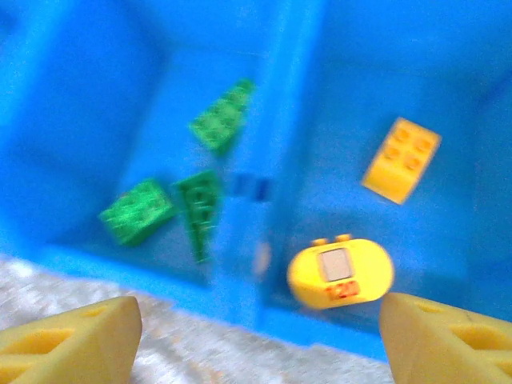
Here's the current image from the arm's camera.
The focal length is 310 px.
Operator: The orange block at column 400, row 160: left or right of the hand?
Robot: Right.
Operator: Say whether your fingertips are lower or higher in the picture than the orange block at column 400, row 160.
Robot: Lower.
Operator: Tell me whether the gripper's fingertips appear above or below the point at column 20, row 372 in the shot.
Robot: Above.
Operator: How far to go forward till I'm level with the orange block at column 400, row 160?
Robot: 138 mm.
